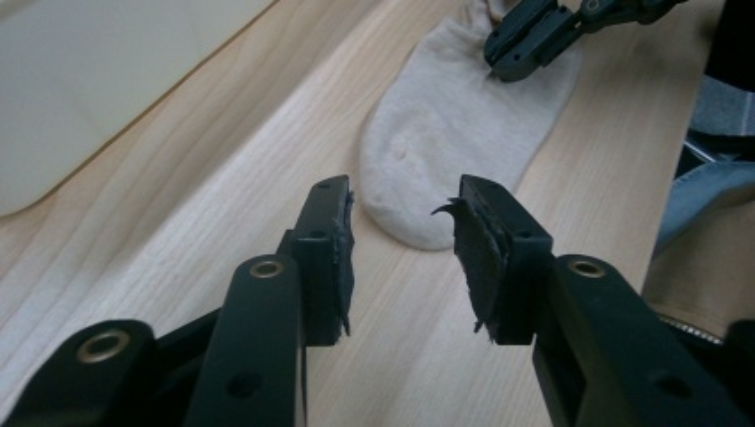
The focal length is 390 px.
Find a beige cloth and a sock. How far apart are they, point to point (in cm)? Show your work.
Beige cloth: pixel (698, 290), depth: about 21.5 cm
Sock: pixel (456, 123), depth: about 20.7 cm
Difference across the image: about 16.6 cm
Depth difference = 21.5 - 20.7 = 0.8 cm
Total distance = sqrt(difference across the image^2 + depth difference^2) = sqrt(16.6^2 + 0.8^2) = 16.6 cm
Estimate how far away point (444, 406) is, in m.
0.154
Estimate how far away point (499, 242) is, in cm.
8.2
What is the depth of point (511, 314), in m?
0.083
